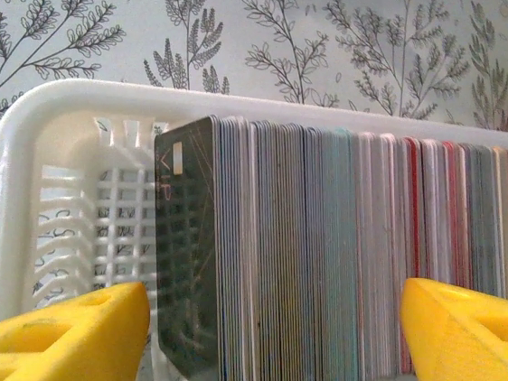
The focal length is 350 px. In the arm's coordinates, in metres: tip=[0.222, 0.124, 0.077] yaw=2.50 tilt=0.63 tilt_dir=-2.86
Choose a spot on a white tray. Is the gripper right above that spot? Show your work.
White tray: at (43, 128)
Going straight down, the gripper lands at: (262, 289)
Error right in the image ≈ -0.059 m
Error up in the image ≈ 0.047 m
Image right, in the arm's axes = (cos(yaw), sin(yaw)) = (cos(2.50), sin(2.50)) = (-0.801, 0.598)
Image up, in the arm's axes = (-sin(yaw), cos(yaw)) = (-0.598, -0.801)
Move = error right × image right + error up × image up = -0.059 × (-0.801, 0.598) + 0.047 × (-0.598, -0.801) = (0.019, -0.073) m
New position = tip + move = (0.222, 0.124) + (0.019, -0.073) = (0.241, 0.051) m
Length of the move = √(0.019² + (-0.073)²) = 0.075 m
Lined up (within 0.02 m)? 0.075 ≥ 0.02, so no
